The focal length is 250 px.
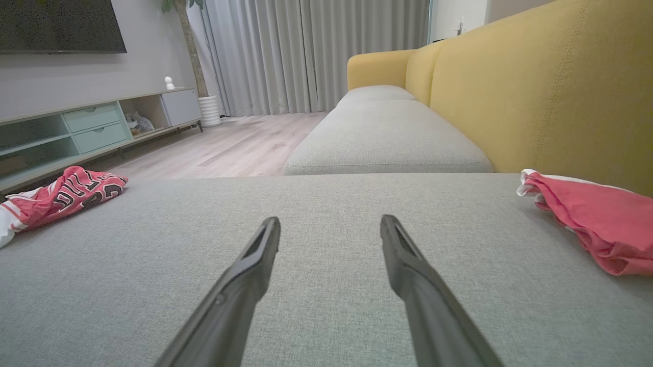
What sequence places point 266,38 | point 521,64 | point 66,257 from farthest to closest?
point 266,38, point 521,64, point 66,257

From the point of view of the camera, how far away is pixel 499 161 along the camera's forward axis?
2.057 ft

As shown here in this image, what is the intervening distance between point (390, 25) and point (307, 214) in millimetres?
3607

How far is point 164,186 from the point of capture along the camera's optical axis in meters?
0.497

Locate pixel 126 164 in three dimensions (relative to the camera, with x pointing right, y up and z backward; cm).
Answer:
(-164.3, 32.7, -202.3)

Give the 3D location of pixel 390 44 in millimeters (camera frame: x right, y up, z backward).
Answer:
(806, 2032, -3147)

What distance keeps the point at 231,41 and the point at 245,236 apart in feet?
13.307

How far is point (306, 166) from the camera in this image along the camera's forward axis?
67.0cm

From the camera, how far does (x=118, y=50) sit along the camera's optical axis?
7.107 ft

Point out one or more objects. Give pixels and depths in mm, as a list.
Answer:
- jersey (61, 195): 395 mm

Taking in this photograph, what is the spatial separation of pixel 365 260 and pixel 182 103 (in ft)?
9.979

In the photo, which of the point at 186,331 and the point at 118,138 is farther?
the point at 118,138

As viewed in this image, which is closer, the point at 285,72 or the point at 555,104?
the point at 555,104

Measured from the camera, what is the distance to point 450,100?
1067mm

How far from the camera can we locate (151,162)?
2024 millimetres

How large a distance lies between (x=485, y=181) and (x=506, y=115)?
32.3 cm

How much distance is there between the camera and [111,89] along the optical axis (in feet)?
7.250

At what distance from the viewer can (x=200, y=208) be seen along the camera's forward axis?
37.4 centimetres
